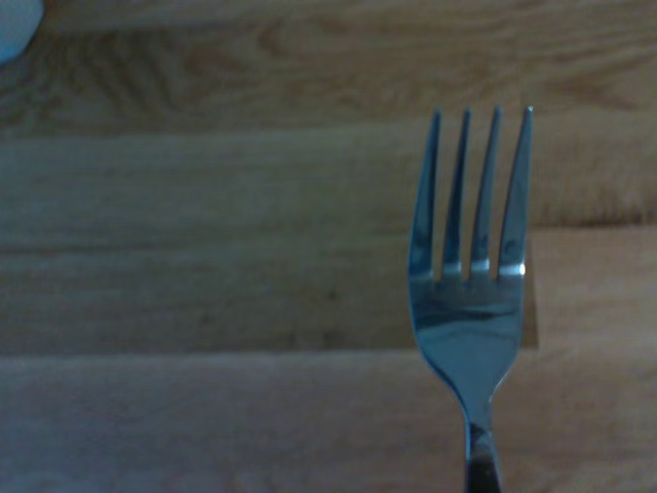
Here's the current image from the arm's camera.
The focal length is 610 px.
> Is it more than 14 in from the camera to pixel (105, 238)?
No.
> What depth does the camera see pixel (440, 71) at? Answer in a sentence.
In this image, the depth of pixel (440, 71) is roughly 25.9 cm.
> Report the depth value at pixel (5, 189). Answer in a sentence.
Along the camera's viewing axis, pixel (5, 189) is 27.3 cm out.
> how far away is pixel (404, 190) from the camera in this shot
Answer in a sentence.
The camera is separated from pixel (404, 190) by 25.6 cm.
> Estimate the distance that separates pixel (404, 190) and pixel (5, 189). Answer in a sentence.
The vector from pixel (404, 190) to pixel (5, 189) has a length of 17.5 cm.
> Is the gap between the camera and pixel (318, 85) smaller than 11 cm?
No.
